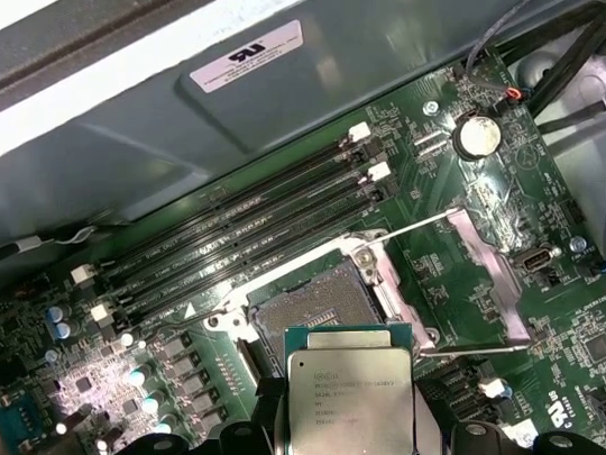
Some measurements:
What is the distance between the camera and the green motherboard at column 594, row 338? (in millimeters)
215mm
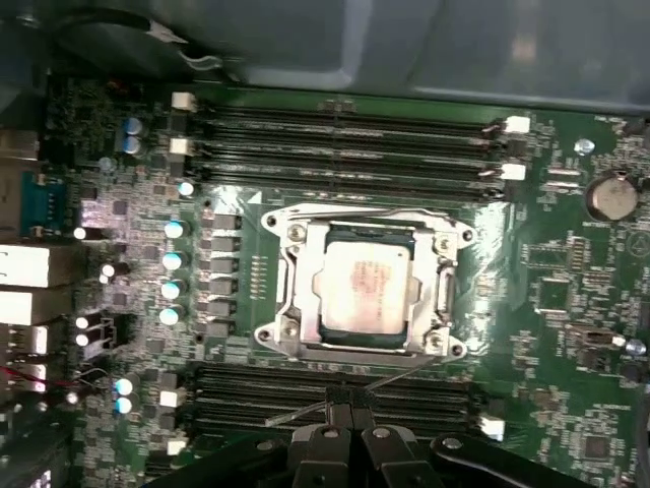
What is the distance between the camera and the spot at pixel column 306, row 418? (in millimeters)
193mm
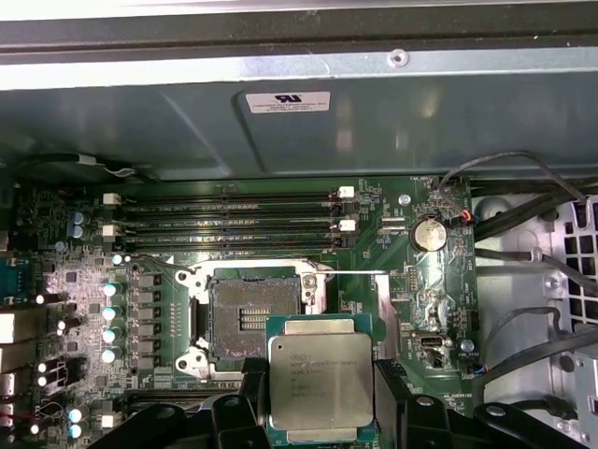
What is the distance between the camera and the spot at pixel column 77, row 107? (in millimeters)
137mm
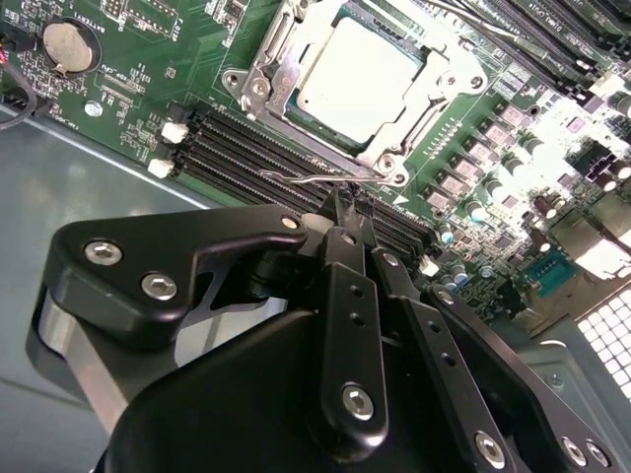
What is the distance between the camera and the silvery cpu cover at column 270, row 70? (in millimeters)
168mm
